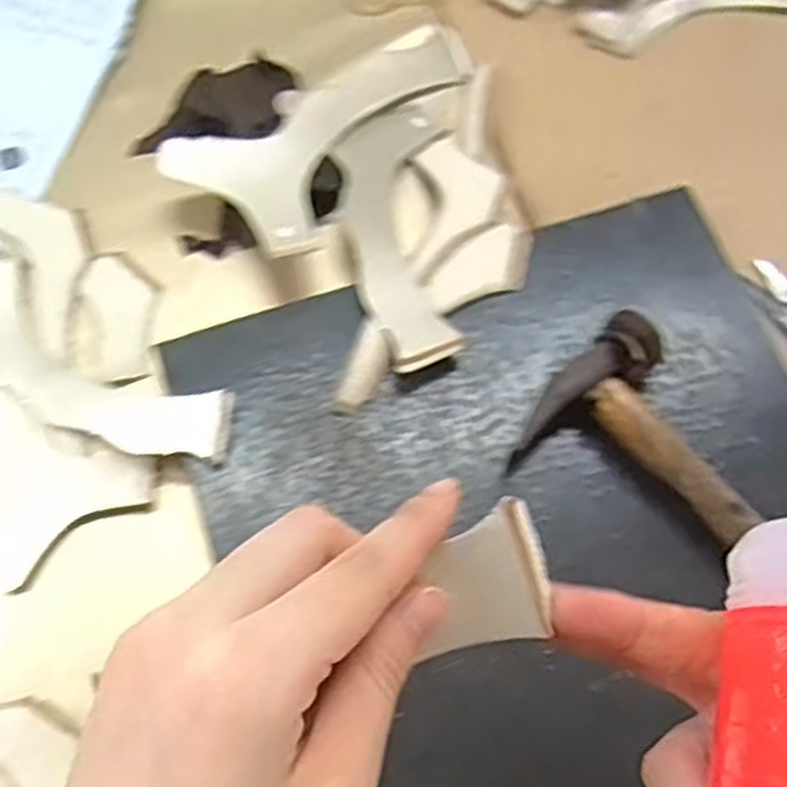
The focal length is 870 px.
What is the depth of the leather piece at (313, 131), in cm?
49.6
